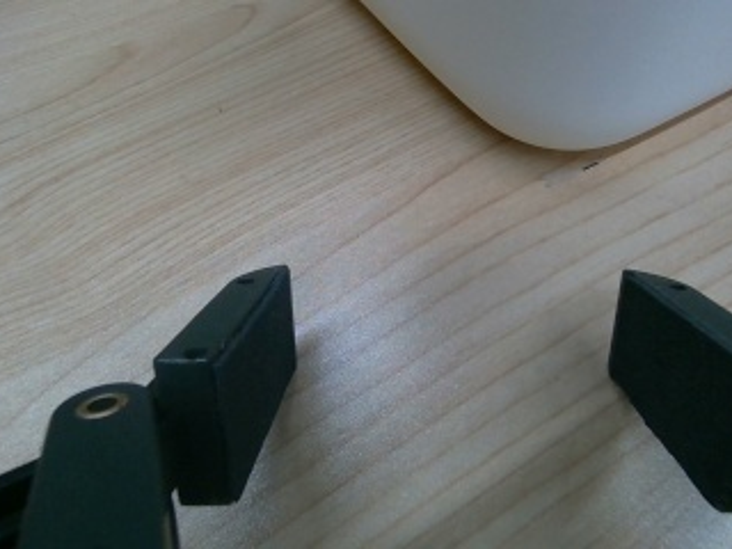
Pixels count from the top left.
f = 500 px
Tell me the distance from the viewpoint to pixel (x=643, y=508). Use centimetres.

8.9 cm from the camera.

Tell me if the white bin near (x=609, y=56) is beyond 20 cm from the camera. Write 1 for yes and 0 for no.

0

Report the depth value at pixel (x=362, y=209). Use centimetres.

That's 12.6 cm.

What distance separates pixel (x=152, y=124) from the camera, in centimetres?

Approximately 14.4 cm.

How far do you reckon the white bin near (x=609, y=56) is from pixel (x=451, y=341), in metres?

About 0.067 m apart.

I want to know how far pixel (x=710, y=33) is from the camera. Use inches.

Maybe 3.9 in.

